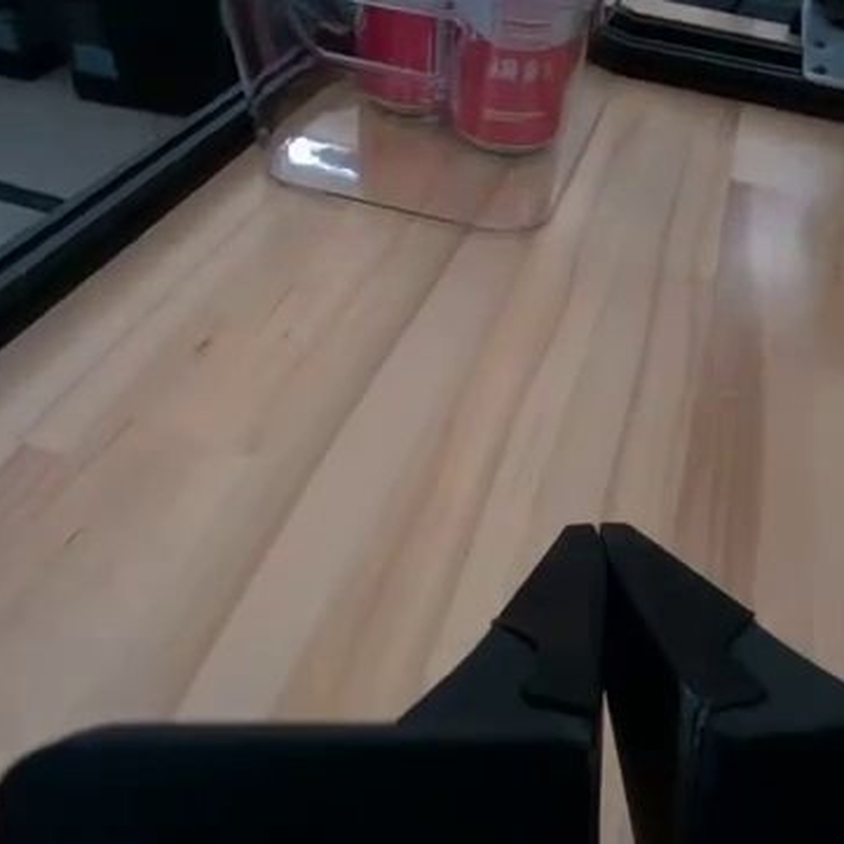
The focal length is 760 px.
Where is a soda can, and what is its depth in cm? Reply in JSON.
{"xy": [411, 48], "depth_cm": 36.1}
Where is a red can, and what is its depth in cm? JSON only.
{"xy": [521, 38], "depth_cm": 35.4}
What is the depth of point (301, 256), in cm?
33.5
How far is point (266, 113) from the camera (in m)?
0.38
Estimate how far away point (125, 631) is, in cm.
20.6
